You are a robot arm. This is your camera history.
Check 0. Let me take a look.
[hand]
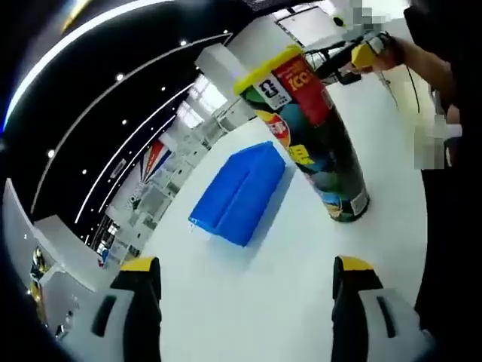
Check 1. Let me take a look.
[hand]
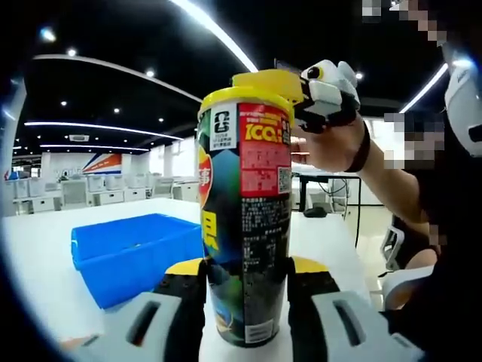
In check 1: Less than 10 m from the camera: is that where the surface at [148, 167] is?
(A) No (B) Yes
B
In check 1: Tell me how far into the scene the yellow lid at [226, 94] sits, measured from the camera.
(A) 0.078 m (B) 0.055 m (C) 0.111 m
A
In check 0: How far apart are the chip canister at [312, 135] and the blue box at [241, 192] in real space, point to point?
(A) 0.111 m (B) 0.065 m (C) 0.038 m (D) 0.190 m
D
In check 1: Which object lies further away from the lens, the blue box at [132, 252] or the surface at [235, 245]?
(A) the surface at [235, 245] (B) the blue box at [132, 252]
B
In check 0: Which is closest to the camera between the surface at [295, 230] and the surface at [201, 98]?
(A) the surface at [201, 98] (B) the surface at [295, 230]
B
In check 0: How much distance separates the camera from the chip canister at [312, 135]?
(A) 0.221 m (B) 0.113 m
B
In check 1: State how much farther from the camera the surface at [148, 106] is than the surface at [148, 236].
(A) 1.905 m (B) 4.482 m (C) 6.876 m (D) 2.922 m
D
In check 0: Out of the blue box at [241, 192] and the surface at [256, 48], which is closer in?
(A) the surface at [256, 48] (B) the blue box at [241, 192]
B
